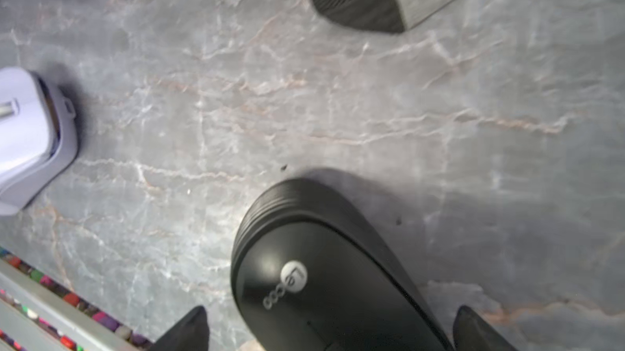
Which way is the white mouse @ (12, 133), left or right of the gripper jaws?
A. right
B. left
B
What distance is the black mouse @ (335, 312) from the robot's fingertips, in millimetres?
11 millimetres
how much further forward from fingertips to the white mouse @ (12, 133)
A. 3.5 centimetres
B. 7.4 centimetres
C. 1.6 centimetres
B
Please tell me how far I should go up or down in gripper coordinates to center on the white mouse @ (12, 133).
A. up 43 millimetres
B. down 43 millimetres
A
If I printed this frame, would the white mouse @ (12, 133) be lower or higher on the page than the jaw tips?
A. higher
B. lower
A
